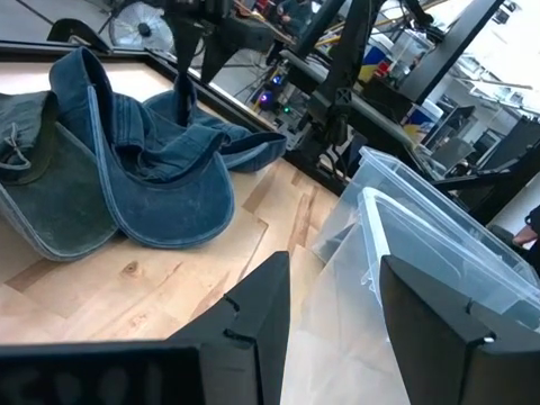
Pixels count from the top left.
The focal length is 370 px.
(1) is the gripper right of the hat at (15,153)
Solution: Yes.
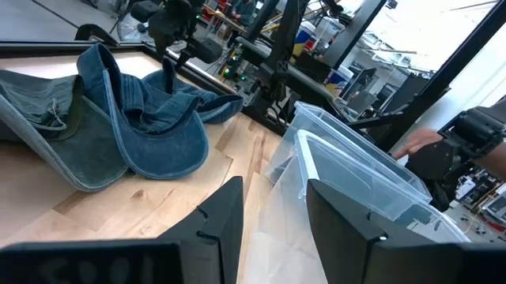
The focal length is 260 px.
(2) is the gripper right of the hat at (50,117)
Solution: Yes.
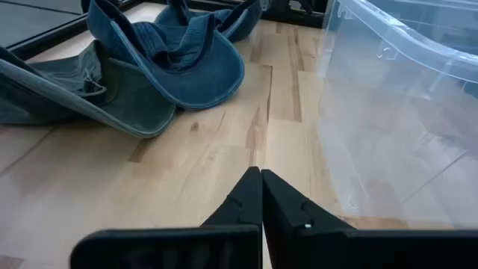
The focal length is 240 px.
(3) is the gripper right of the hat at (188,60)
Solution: Yes.
